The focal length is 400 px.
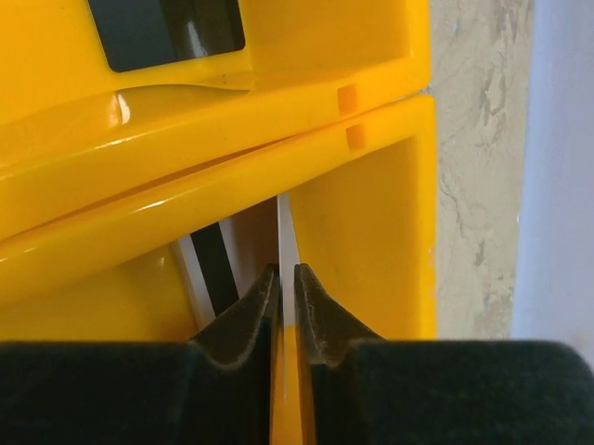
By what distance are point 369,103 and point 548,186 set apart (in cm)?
34.9

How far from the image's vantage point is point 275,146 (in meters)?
0.089

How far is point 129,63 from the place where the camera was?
0.433 ft

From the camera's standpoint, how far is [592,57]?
1.043 ft

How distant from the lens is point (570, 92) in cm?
33.8

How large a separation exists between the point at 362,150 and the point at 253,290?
48 mm

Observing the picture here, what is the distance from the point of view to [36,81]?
0.118 m

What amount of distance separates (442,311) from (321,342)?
0.900ft

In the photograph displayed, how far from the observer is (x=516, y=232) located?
378mm

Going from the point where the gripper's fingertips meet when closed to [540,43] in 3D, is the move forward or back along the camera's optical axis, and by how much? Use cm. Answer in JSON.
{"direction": "forward", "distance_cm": 17.4}

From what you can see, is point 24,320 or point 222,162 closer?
point 222,162

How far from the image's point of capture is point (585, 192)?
1.173 ft

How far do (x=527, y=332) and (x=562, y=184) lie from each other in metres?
0.176

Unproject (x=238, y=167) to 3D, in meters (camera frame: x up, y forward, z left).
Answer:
(0.011, 0.082, 0.012)

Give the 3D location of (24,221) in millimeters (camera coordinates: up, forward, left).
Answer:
(0, 61, 42)

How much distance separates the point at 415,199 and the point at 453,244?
20.2 centimetres

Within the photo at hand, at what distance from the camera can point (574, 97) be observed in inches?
13.27

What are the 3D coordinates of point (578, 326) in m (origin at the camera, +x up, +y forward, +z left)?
(-0.105, 0.405, -0.284)

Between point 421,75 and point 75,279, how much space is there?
99mm

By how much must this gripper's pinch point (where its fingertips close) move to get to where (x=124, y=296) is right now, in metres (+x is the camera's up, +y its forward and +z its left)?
(-0.010, 0.002, 0.061)

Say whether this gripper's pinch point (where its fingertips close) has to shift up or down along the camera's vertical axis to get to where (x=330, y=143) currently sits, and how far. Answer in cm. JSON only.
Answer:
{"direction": "up", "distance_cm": 3.6}

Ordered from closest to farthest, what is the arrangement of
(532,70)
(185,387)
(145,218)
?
1. (185,387)
2. (145,218)
3. (532,70)

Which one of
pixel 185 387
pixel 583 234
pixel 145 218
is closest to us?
pixel 185 387

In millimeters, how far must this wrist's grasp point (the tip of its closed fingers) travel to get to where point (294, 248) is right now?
22

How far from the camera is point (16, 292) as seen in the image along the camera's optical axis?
61mm

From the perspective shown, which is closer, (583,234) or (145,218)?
(145,218)

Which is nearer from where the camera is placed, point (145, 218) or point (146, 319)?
point (145, 218)
